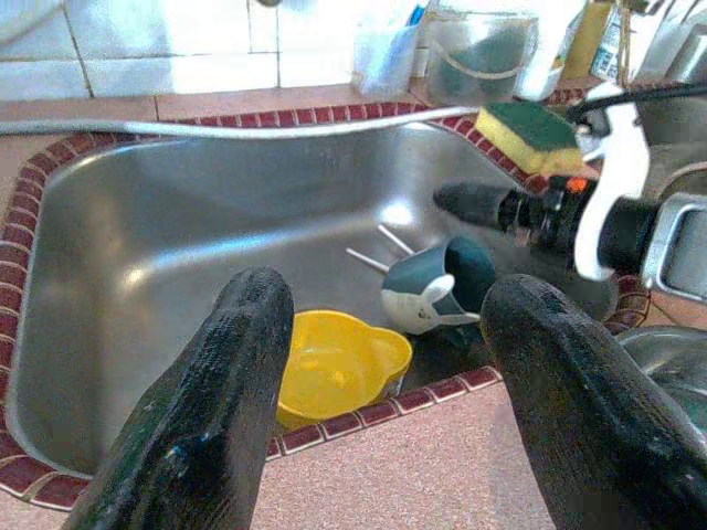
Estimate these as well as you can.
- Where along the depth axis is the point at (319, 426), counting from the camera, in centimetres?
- 21.2 centimetres
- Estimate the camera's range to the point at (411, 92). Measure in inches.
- 20.3 inches
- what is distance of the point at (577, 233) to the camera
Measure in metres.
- 0.278 metres
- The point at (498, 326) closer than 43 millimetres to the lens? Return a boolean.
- False
